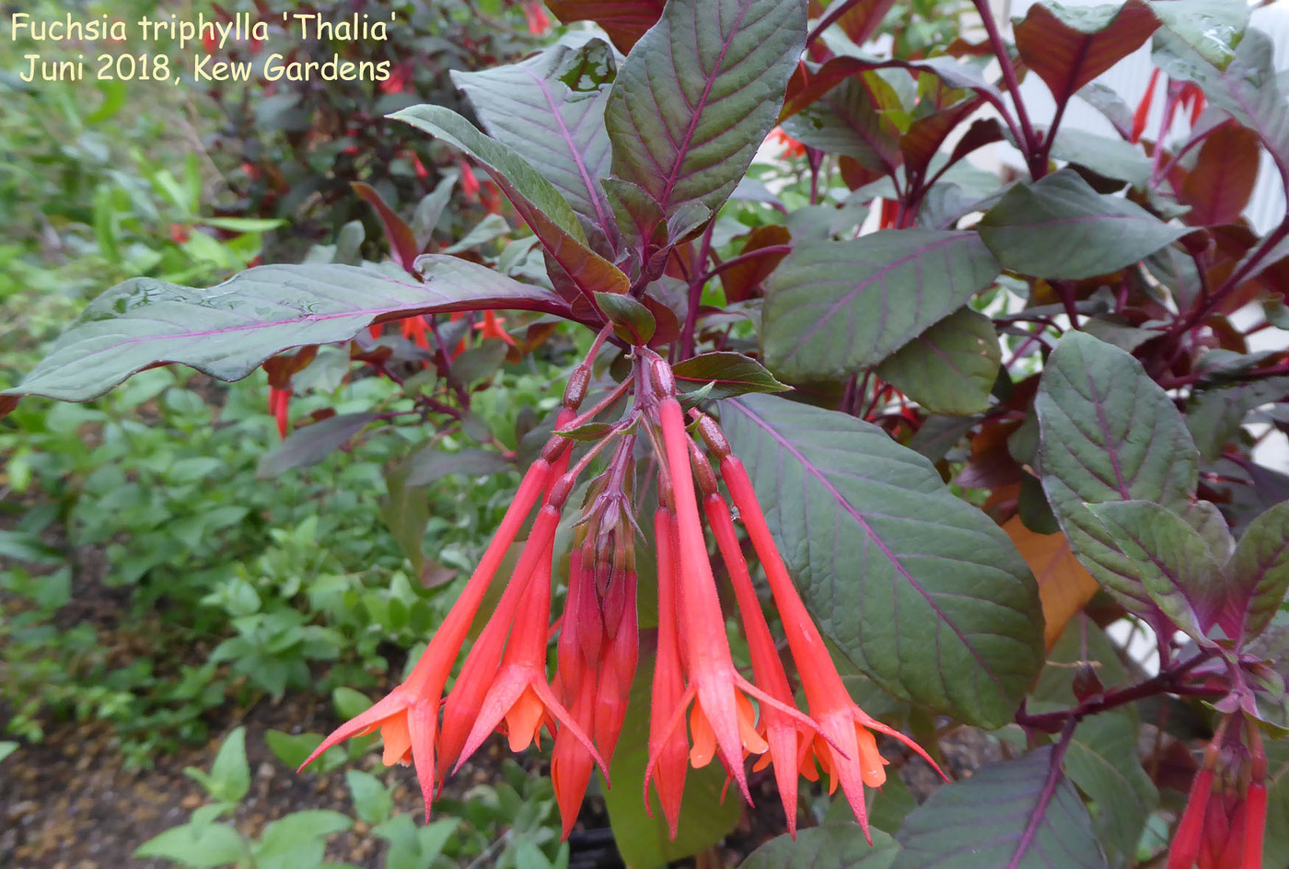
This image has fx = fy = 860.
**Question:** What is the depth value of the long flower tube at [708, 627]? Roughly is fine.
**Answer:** 13 centimetres

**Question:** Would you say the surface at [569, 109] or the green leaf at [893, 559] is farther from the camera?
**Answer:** the surface at [569, 109]

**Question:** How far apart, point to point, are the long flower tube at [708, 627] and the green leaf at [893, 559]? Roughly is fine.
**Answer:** 4 centimetres

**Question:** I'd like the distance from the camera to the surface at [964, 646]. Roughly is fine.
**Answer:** 15 centimetres

